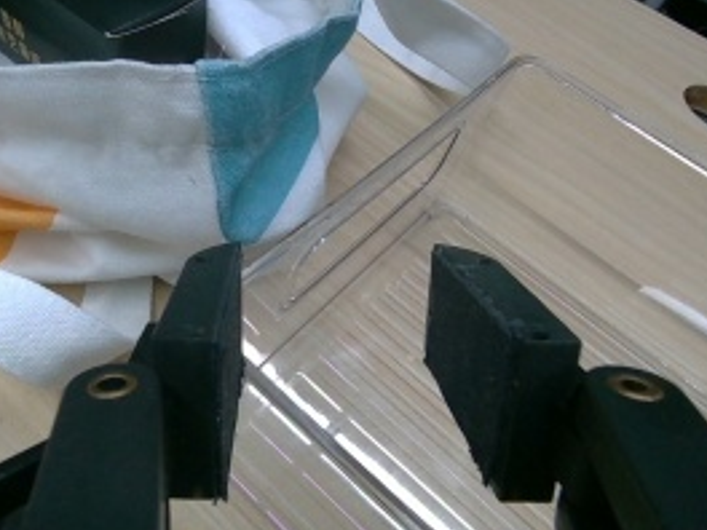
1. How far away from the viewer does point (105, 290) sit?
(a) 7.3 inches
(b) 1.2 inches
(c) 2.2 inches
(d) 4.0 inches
a
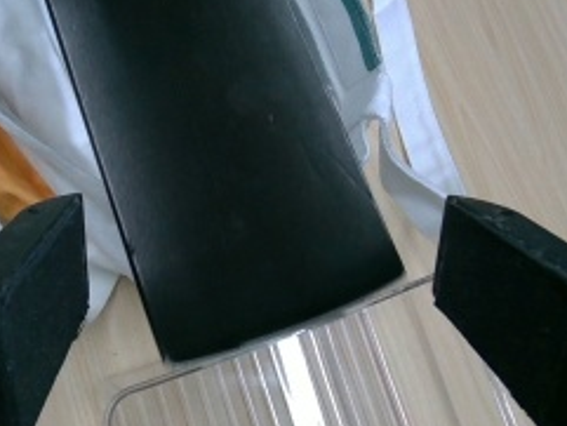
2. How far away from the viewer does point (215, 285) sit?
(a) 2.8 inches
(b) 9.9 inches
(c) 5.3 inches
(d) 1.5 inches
a
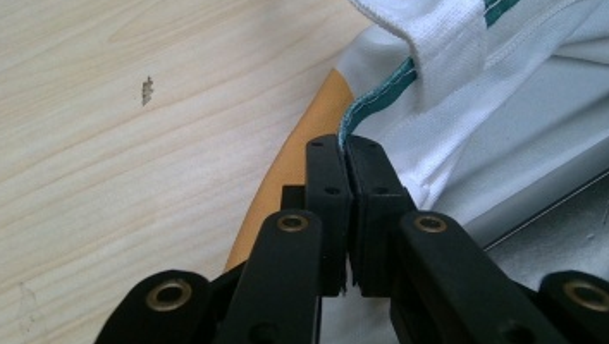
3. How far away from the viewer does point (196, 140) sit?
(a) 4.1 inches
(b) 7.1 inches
b
